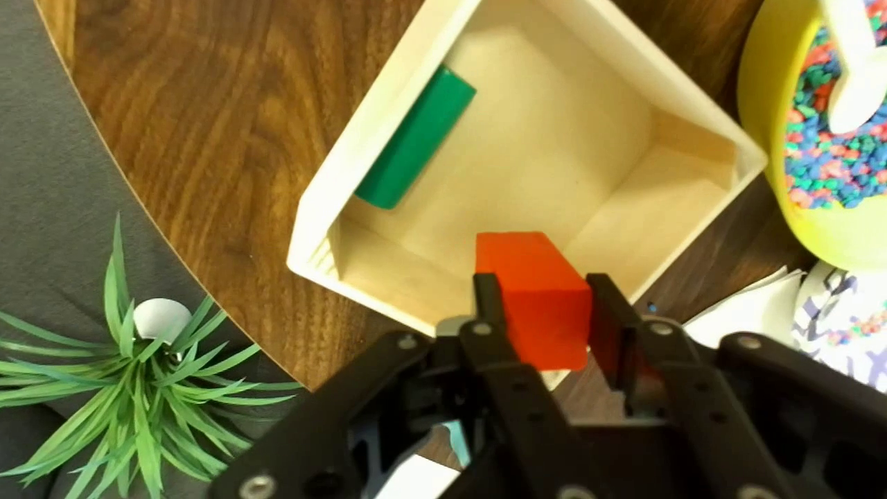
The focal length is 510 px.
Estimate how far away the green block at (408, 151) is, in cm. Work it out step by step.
Real size ≈ 6.0 cm
Edges: (372, 204), (459, 77)
Apparent size = √((459 - 372)² + (204 - 77)²) = 154 px
Distance = focal length · real size / apparent size = 510 · 6.0 / 154 = 19.9 cm
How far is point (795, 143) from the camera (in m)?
0.22
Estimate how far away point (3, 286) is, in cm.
85.8
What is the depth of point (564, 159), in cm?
24.5
